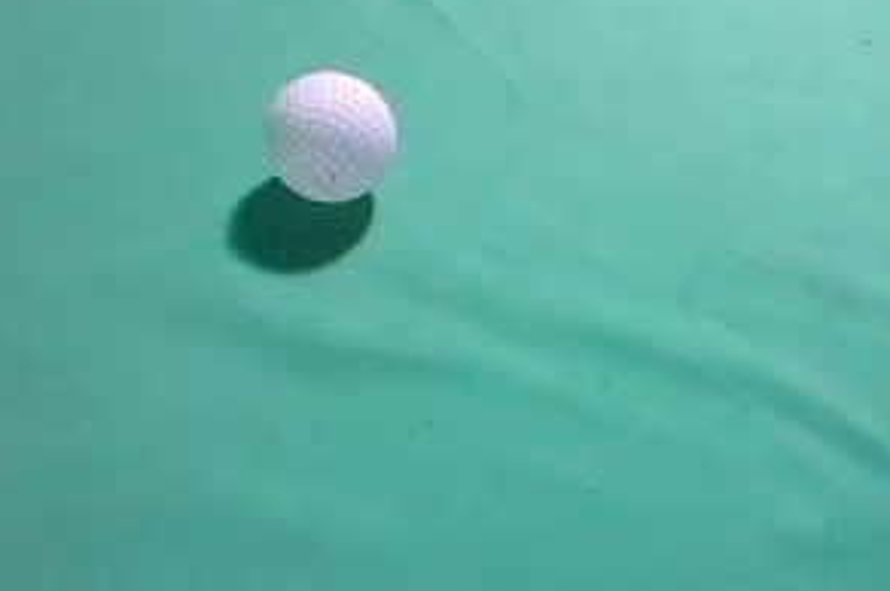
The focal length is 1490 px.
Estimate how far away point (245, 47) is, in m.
0.523
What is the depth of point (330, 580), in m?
0.371
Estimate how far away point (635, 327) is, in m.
0.443
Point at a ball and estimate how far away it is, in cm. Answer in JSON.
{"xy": [330, 123], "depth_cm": 44.1}
